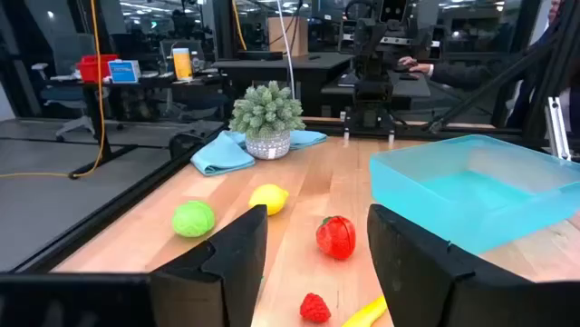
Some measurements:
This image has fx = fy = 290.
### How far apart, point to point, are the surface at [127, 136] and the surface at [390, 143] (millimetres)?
3410 millimetres

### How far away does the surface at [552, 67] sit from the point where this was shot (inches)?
23.4 inches

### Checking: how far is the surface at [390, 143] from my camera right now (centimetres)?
69.0 centimetres

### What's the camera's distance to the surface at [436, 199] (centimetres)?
33.8 centimetres

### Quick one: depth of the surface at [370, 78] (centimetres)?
66.4 centimetres

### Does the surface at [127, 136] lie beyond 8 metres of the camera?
No

